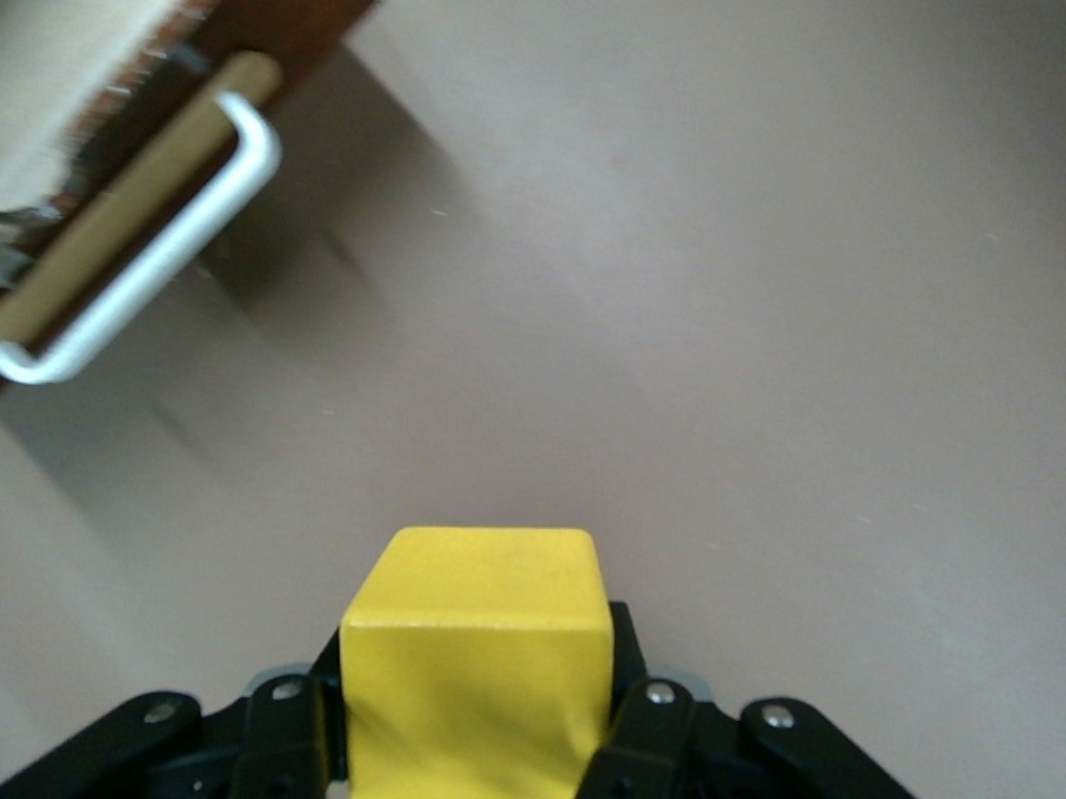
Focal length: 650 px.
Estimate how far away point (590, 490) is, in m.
0.420
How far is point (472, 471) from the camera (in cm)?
42.7
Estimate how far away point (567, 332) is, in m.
0.417
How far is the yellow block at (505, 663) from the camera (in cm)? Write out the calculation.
Actual span ≈ 4.8 cm
Edges: (342, 663), (612, 663)
Apparent span = 612 - 342 = 270 px
Distance = focal length * actual span / apparent span = 650 * 4.8 / 270 = 11.6 cm
